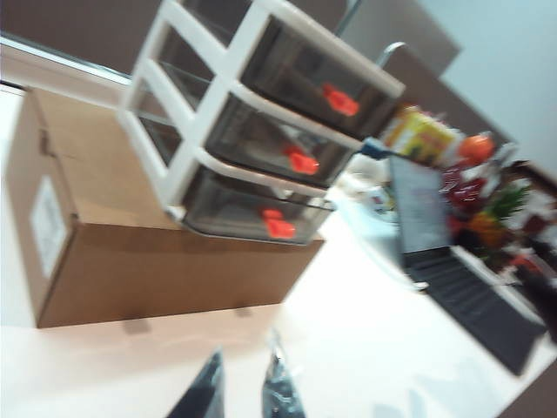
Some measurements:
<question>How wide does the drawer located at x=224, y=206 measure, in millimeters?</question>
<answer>43 mm</answer>
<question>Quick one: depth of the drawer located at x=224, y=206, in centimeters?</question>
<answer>28.4 cm</answer>
